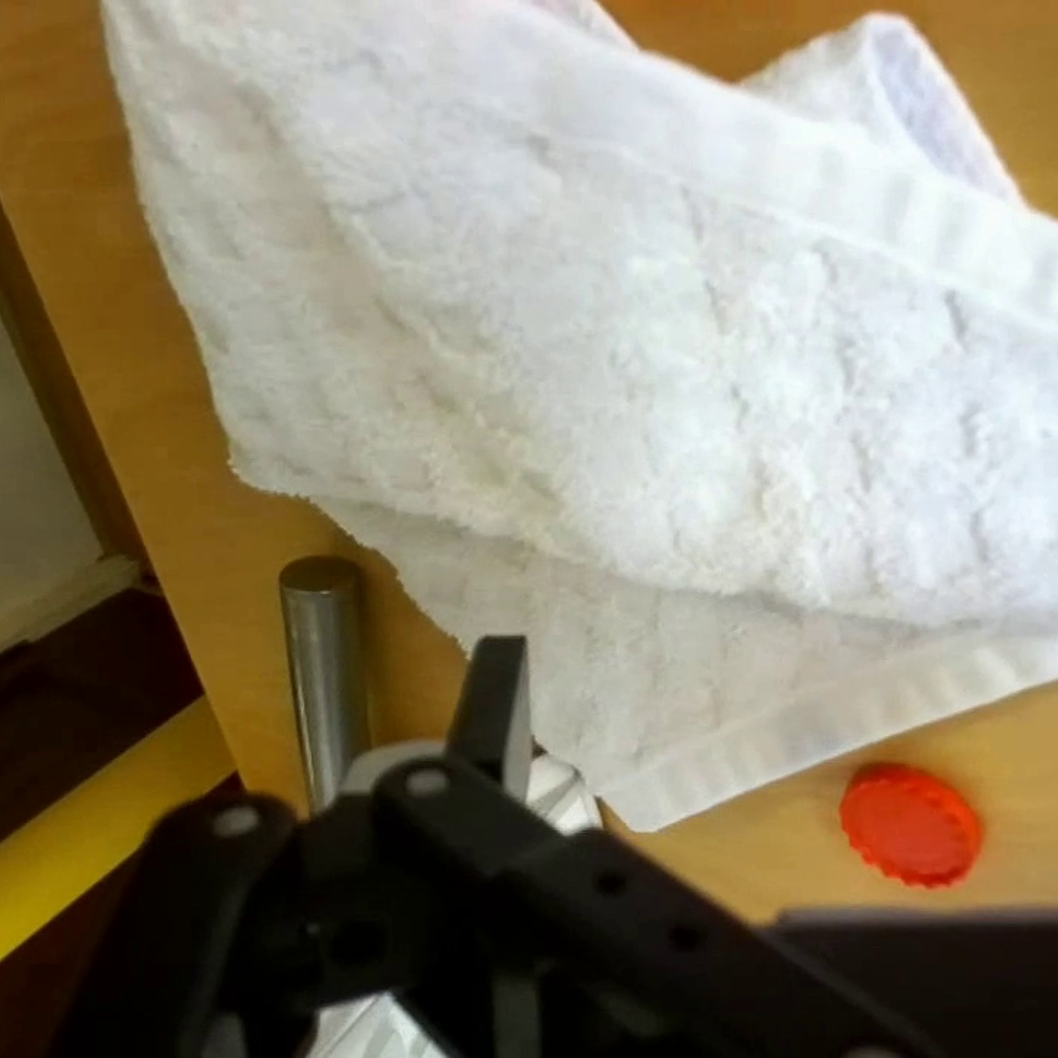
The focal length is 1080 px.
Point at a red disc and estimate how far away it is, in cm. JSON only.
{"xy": [911, 826], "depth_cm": 24.8}
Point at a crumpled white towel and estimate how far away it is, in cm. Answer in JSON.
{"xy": [703, 369], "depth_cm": 17.5}
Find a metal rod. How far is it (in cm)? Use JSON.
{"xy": [324, 670], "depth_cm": 31.8}
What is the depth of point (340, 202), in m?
0.151
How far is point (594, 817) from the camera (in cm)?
30.9
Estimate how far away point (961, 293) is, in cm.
16.1
